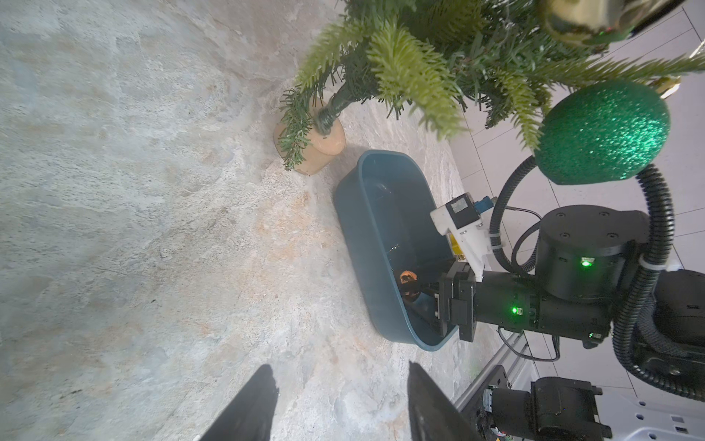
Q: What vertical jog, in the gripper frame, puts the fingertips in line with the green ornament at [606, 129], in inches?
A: Up: 2.9 in
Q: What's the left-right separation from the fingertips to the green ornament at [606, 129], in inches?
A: Right: 6.2 in
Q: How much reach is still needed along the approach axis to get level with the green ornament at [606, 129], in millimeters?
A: Approximately 94 mm
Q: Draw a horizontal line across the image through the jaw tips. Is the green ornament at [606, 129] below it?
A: No
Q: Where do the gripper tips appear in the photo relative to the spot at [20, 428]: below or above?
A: Above
